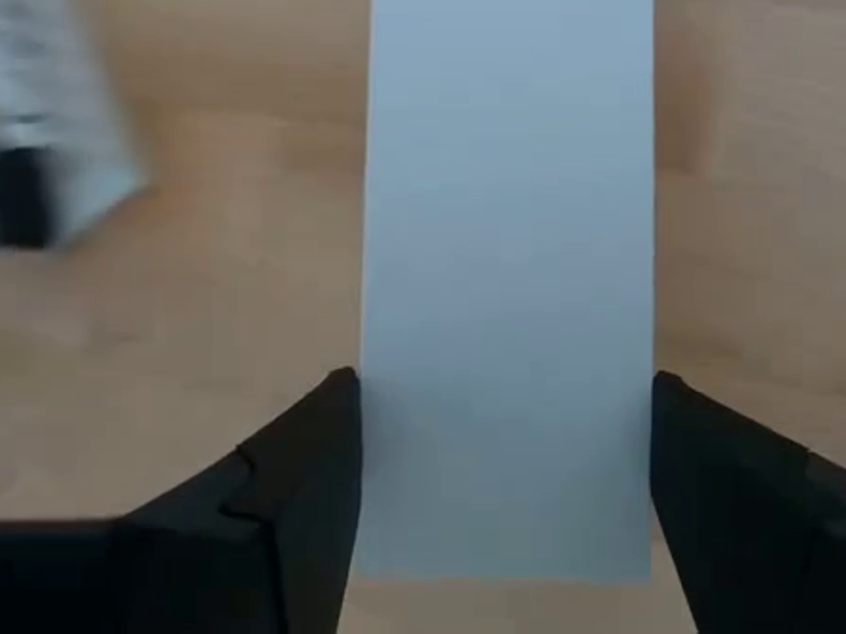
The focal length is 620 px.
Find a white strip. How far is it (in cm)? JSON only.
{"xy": [508, 237], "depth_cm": 10.1}
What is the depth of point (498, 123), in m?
0.102
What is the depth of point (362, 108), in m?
0.179
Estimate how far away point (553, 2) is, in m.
0.102
